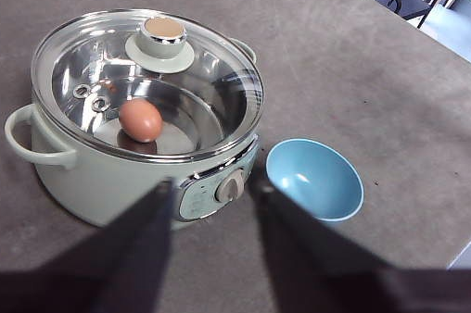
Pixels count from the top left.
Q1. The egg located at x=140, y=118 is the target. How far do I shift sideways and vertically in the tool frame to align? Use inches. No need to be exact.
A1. The in-plane displacement from the gripper axis to the egg located at x=140, y=118 amounts to 3 inches to the left and 4 inches down.

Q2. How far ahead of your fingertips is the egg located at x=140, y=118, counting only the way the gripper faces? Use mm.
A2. 319 millimetres in the pointing direction.

